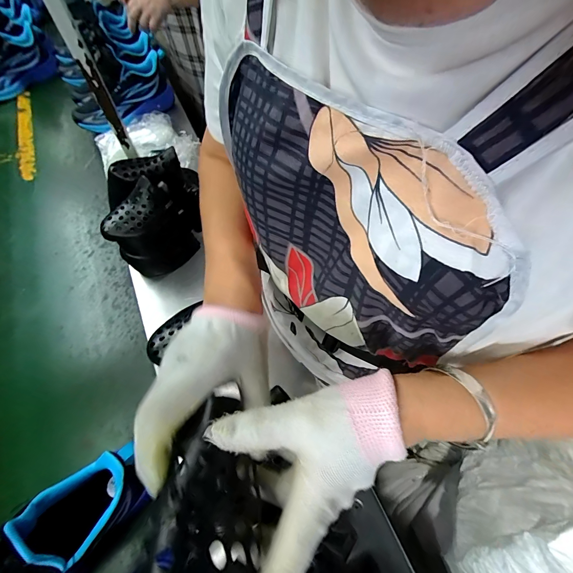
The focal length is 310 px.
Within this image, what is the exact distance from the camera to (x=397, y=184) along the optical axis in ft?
0.51

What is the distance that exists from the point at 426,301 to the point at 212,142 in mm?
306

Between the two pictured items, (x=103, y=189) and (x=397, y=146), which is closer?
(x=397, y=146)

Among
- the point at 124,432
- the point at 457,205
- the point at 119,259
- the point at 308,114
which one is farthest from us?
the point at 119,259

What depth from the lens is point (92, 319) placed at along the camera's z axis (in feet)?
1.93

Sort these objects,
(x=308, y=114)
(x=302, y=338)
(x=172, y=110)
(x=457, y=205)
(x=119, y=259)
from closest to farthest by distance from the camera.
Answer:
1. (x=457, y=205)
2. (x=308, y=114)
3. (x=302, y=338)
4. (x=119, y=259)
5. (x=172, y=110)

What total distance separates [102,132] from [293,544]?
95.7 centimetres

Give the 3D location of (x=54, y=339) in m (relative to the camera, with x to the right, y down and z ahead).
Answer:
(-0.438, 0.101, 0.582)

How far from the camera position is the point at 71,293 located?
0.63m

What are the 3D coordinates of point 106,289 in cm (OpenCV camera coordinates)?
(-36.3, 0.7, 61.7)

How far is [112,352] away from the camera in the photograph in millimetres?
592

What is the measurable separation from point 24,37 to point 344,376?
139.3cm

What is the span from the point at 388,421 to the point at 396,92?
168 mm

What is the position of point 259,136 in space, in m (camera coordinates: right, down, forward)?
(-0.018, -0.097, 0.200)

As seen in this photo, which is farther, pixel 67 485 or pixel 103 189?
pixel 103 189

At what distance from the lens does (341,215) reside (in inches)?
7.56

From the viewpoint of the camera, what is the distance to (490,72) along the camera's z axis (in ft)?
0.39

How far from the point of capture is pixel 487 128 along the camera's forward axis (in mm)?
123

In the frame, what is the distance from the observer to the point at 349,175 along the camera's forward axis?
17.3 cm

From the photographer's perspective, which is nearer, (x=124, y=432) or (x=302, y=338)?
(x=302, y=338)

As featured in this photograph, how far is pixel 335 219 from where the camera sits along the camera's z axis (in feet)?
0.65

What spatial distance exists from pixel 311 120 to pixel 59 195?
0.84 m

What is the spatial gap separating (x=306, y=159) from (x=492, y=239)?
107 mm
